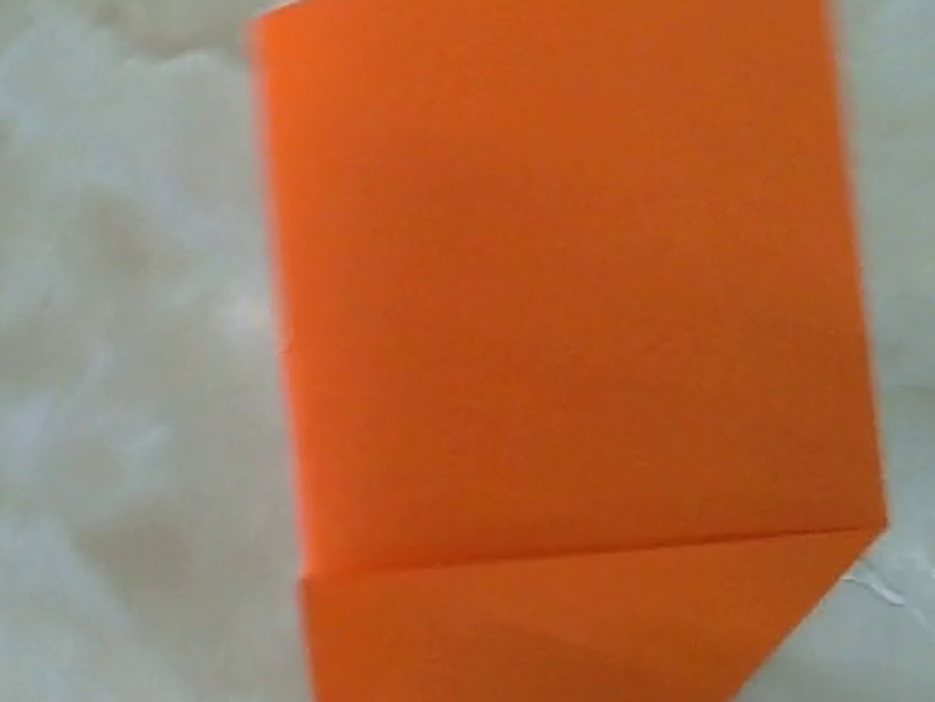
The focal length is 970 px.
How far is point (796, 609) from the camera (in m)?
0.155
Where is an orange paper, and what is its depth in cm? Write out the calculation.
Pixel: (563, 234)
Edge pixels: (298, 479), (872, 421)
Apparent size = sqrt((872 - 298)^2 + (479 - 421)^2) = 577 px
Physical size: about 9.8 cm
Depth = focal length * physical size / apparent size = 970 * 9.8 / 577 = 16.5 cm
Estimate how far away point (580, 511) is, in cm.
16.5
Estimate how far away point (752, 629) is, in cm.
15.7
